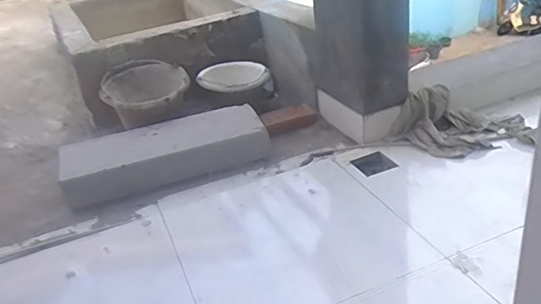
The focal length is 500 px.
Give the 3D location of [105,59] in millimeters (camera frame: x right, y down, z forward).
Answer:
(-589, -329, 1772)

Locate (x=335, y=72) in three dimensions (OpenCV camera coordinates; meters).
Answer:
(0.178, -0.217, 1.349)

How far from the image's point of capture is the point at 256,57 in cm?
182.7

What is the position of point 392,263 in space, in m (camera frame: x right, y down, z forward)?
(0.266, 0.242, 1.079)

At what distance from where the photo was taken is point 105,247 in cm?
118.4

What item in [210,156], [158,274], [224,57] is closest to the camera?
[158,274]

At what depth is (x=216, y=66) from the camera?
1805mm

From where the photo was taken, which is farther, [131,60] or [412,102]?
[131,60]

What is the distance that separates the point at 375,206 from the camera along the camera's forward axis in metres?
1.220

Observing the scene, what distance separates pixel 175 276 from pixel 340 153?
0.606 metres

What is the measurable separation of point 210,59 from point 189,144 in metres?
0.552

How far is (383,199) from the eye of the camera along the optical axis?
124.2cm

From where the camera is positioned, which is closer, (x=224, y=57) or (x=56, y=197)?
(x=56, y=197)

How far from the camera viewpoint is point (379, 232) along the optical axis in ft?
3.792

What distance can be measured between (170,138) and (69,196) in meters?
0.325

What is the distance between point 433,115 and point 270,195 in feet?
1.735

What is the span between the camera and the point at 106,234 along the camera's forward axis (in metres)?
1.237

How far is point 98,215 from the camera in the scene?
1.357 m

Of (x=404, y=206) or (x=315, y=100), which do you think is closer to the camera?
(x=404, y=206)

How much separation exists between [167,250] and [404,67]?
29.87 inches

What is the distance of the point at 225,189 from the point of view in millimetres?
1347

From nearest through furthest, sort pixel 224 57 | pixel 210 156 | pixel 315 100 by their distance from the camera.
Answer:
pixel 210 156
pixel 315 100
pixel 224 57

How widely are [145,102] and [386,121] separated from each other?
2.447 feet
